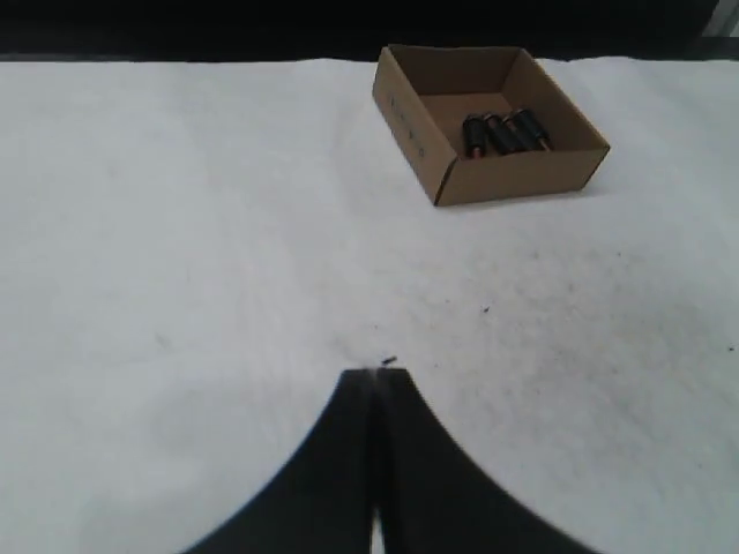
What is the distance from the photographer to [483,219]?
0.445m

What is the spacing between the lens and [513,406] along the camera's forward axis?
0.337 meters

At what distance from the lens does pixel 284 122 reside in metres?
0.475

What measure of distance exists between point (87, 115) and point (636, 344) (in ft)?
1.403

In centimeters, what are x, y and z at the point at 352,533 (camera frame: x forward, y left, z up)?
(6.4, 0.2, -3.1)

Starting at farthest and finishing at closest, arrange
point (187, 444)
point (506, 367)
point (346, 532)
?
point (506, 367)
point (187, 444)
point (346, 532)

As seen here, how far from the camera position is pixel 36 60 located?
48.3 cm

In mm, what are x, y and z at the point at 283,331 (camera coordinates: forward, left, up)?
(338, 52, -47)

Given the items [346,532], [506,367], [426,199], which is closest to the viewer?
[346,532]

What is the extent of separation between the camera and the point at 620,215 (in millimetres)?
491

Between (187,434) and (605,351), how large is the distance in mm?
266

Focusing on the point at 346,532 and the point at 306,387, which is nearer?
the point at 346,532

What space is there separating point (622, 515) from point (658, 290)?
0.621 ft

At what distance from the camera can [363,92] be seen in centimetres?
53.3

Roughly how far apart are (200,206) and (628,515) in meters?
0.318

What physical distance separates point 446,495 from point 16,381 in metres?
0.286

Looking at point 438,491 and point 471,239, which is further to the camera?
point 471,239

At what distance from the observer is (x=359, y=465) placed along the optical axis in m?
0.080

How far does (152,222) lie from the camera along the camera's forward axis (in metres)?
0.373

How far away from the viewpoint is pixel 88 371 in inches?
11.70

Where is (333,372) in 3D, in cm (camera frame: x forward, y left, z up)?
(32.7, 2.1, -6.9)

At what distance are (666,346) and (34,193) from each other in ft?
1.421
